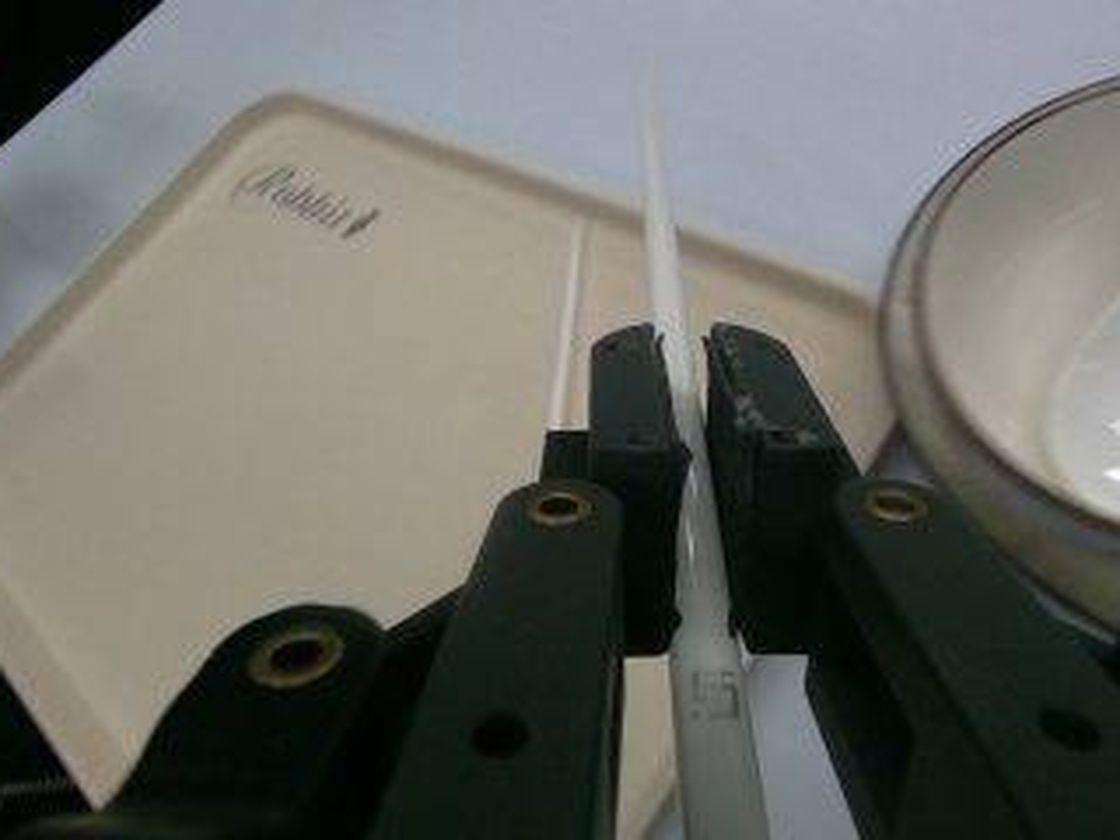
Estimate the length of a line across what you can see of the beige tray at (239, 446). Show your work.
Real size ≈ 27.0 cm
Edge pixels: (19, 684), (518, 173)
Size in the image = sqrt((518 - 19)^2 + (684 - 173)^2) = 714 px
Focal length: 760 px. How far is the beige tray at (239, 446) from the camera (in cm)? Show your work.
Distance from the camera = focal length * real size / size in the image = 760 * 27.0 / 714 = 28.7 cm
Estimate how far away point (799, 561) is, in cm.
8.4
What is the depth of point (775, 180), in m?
0.285
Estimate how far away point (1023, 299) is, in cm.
19.2
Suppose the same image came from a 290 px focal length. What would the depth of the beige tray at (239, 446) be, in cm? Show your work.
Distance from the camera = focal length * real size / size in the image = 290 * 27.0 / 714 = 11.0 cm
